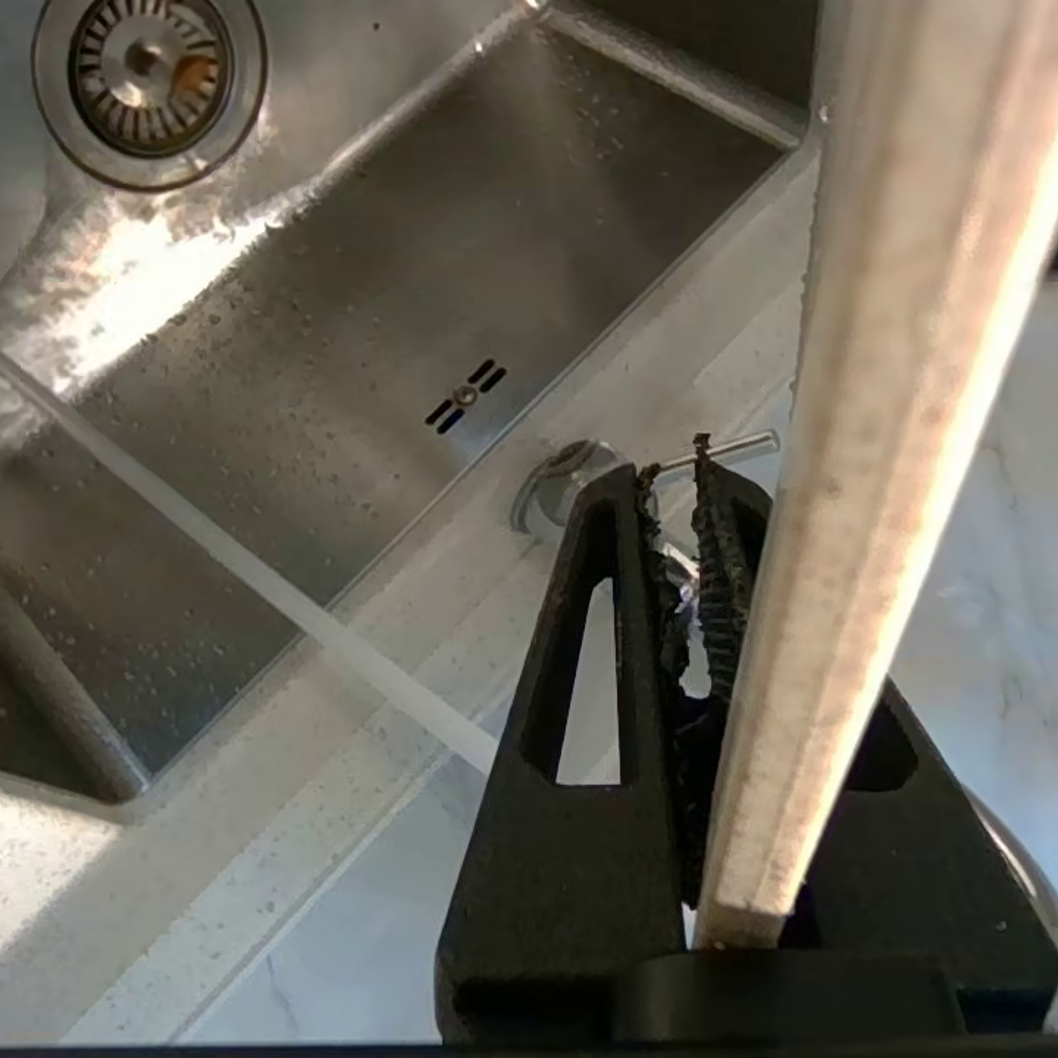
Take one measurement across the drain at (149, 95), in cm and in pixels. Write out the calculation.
Actual size ≈ 10.8 cm
Edge pixels: (37, 95), (260, 95)
Size in the image = 260 - 37 = 223 px
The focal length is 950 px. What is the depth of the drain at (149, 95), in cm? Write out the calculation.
Depth = focal length · actual size / size in the image = 950 · 10.8 / 223 = 46.0 cm
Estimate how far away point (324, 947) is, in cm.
48.8
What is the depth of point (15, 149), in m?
0.406
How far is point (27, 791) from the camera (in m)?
0.363
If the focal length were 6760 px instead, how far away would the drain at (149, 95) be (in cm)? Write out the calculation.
Depth = focal length · actual size / size in the image = 6760 · 10.8 / 223 = 327.4 cm
